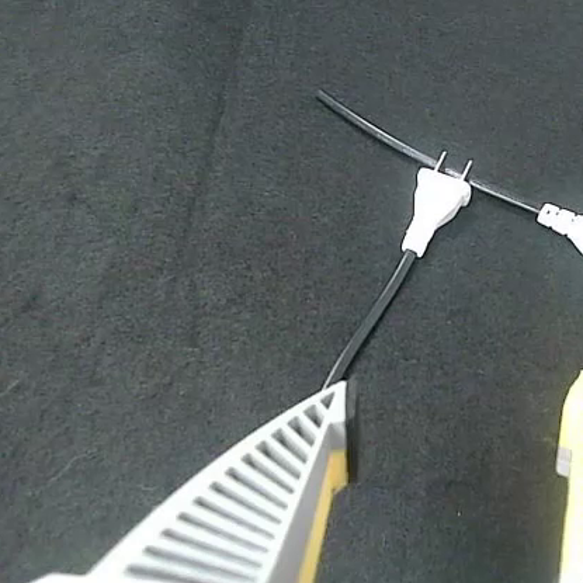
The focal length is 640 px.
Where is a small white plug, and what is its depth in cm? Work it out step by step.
Location: (439, 197)
Edge pixels: (414, 200), (458, 210)
Size in the image = sqrt((458 - 414)^2 + (210 - 200)^2) = 45 px
Physical size ≈ 1.9 cm
Distance from the camera = focal length * physical size / size in the image = 640 * 1.9 / 45 = 27.0 cm
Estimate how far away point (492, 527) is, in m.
0.21
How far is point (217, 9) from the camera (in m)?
0.35
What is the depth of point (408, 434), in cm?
22.6
